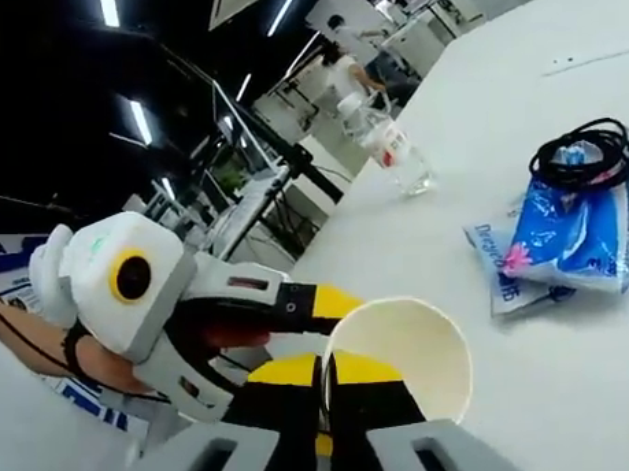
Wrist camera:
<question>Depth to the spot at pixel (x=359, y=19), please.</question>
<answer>387.6 centimetres</answer>
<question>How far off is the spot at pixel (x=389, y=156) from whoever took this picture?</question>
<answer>37.6 centimetres</answer>
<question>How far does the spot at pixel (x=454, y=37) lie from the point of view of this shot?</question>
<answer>275.5 centimetres</answer>
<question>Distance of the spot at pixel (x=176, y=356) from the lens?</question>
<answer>13.7 centimetres</answer>
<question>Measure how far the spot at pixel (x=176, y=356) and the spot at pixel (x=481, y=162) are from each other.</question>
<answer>39.2 centimetres</answer>
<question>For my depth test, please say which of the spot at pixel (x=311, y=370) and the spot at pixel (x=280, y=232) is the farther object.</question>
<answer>the spot at pixel (x=280, y=232)</answer>
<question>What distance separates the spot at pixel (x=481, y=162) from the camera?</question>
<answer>33.1 centimetres</answer>
